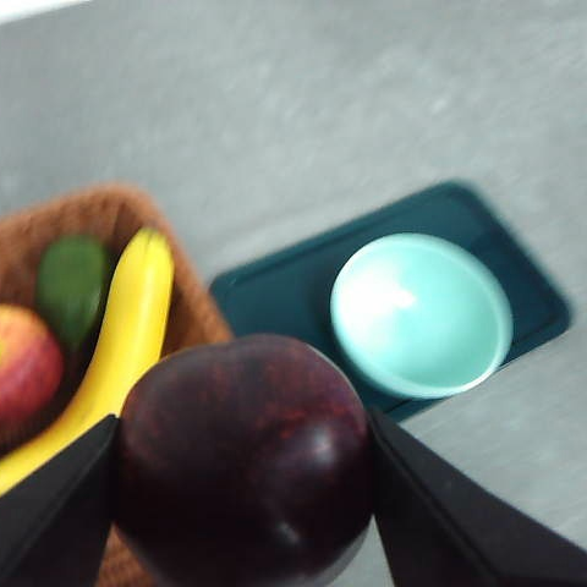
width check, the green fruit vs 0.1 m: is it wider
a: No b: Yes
a: No
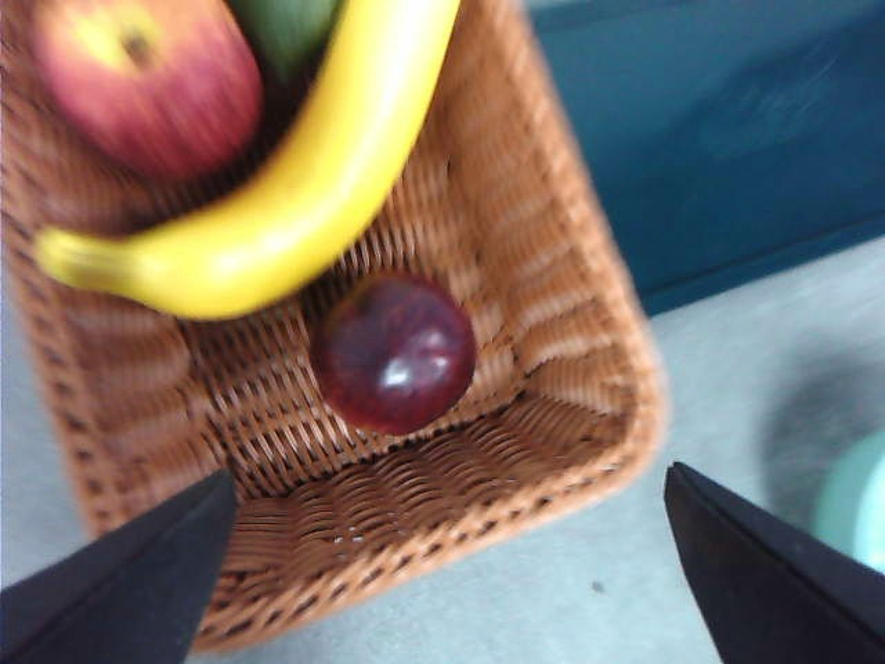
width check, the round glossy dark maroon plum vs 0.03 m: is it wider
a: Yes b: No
a: Yes
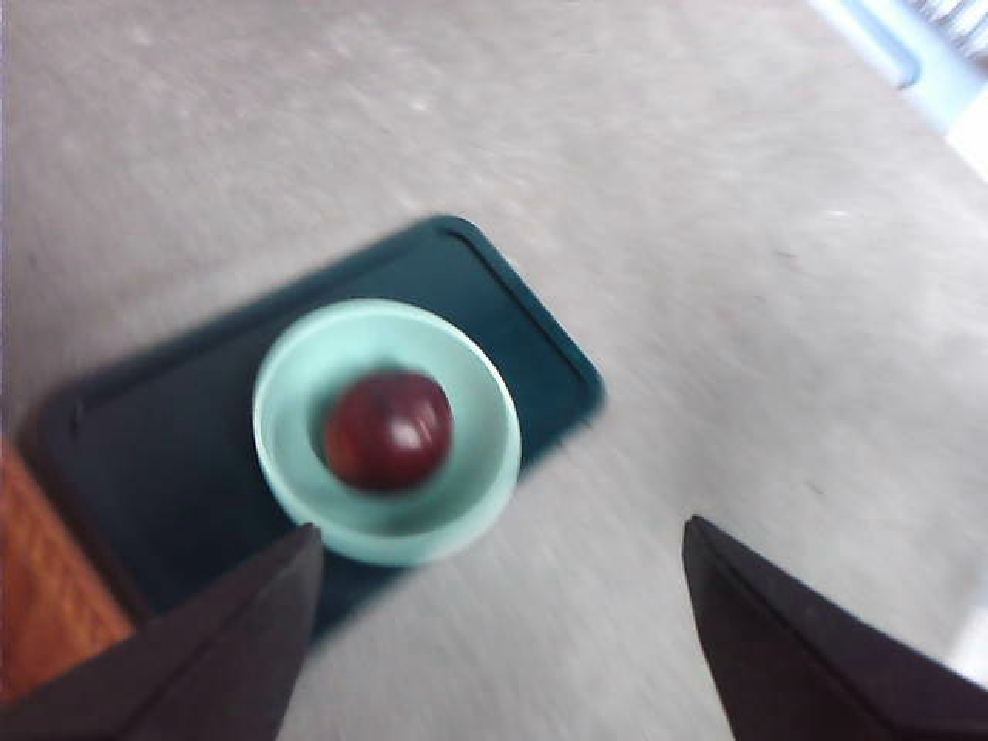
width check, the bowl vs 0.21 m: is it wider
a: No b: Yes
a: No
